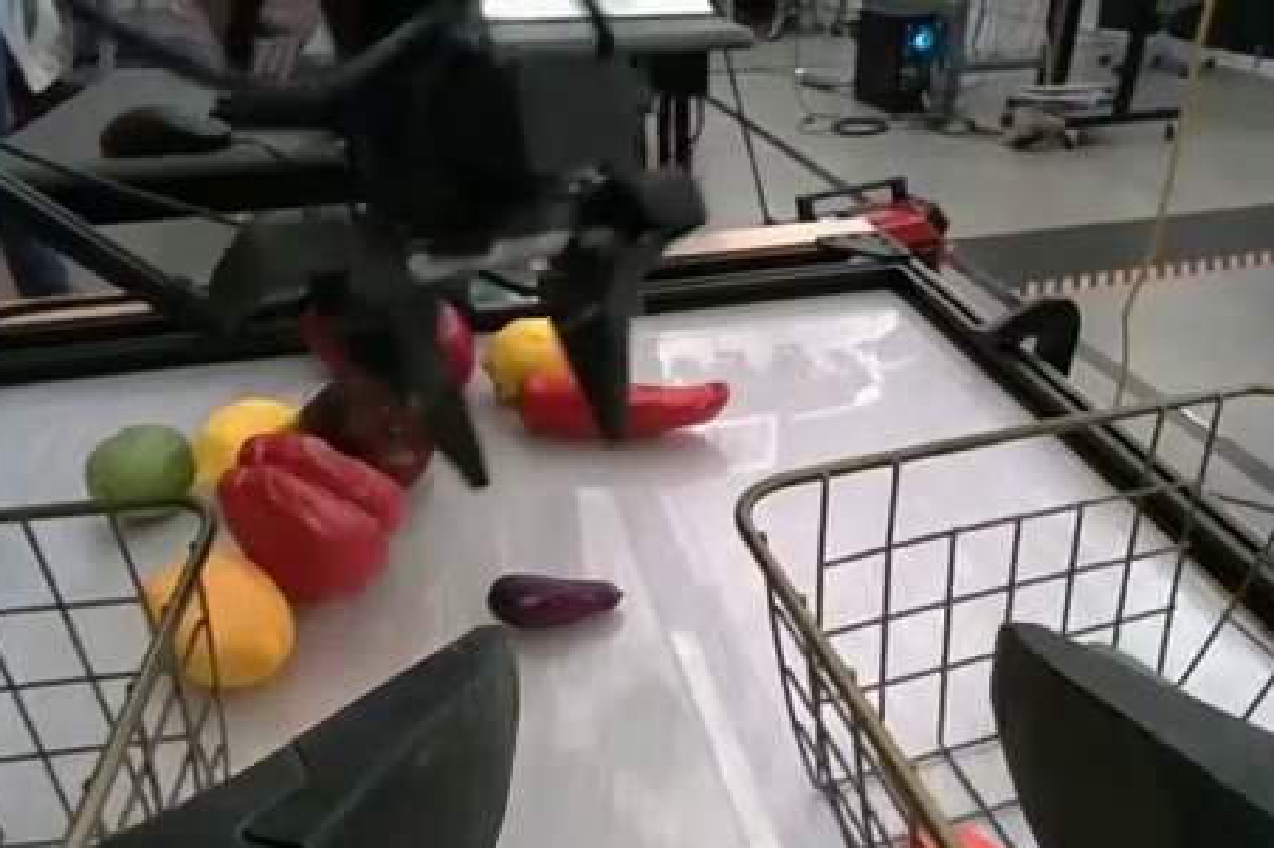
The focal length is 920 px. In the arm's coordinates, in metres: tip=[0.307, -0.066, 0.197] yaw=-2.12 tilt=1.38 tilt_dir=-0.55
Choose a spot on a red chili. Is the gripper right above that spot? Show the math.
Red chili: pixel (669, 407)
Spot straight below the gripper: below the image
Gap right in the image ≈ -0.014 m
Gap up in the image ≈ 0.403 m
Image right, in the arm's axes = (cos(yaw), sin(yaw)) = (cos(-2.12), sin(-2.12)) = (-0.522, -0.853)
Image up, in the arm's axes = (-sin(yaw), cos(yaw)) = (0.853, -0.522)
Move = gap right * image right + gap up * image up = -0.014 * (-0.522, -0.853) + 0.403 * (0.853, -0.522) = (0.351, -0.198) m
New position = tip + move = (0.307, -0.066) + (0.351, -0.198) = (0.658, -0.264) m
Distance to move = sqrt(0.351^2 + (-0.198)^2) = 0.403 m
Lined up (within 0.02 m)? 0.403 >= 0.02, so no
